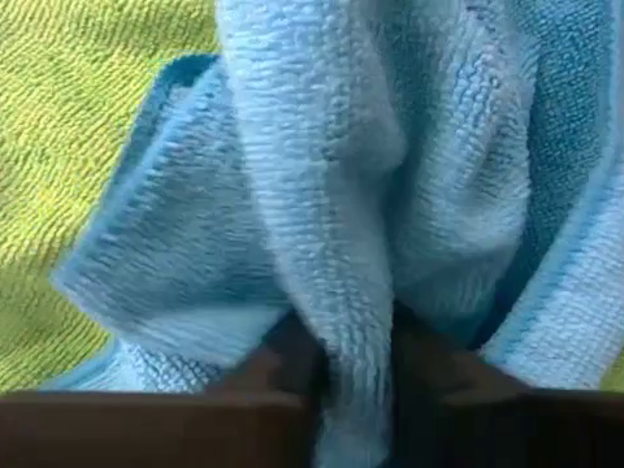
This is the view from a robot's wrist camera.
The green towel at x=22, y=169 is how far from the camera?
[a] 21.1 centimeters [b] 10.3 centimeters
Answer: b
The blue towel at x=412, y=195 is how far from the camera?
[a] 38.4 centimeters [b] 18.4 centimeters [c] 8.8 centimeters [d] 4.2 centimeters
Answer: c
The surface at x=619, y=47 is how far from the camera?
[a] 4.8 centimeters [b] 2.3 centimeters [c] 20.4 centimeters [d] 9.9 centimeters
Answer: d
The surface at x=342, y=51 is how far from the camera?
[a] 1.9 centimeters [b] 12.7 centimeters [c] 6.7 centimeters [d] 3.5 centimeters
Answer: c
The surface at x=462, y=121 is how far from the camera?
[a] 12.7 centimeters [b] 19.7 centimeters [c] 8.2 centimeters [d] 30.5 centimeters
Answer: c
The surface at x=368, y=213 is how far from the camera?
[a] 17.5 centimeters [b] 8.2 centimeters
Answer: b
